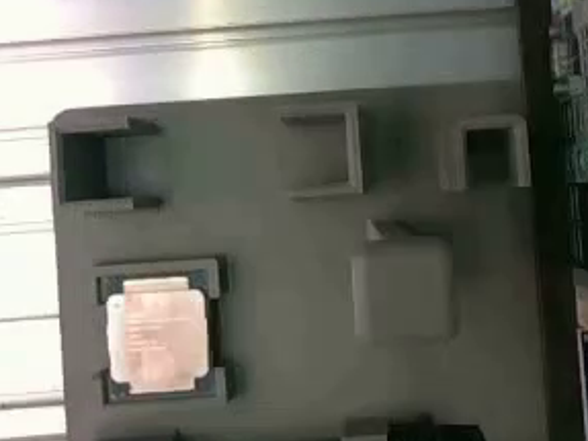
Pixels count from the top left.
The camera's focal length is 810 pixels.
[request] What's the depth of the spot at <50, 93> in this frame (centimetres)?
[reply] That's 38.3 cm.
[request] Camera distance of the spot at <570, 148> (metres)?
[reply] It's 0.336 m away.
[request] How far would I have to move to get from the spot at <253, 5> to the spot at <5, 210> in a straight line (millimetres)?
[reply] Somewhere around 147 mm.
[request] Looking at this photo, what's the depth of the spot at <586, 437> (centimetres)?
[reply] I'd say 35.2 cm.
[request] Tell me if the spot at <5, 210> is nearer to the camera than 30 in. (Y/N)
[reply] Y
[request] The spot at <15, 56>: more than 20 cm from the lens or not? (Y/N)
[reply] Y
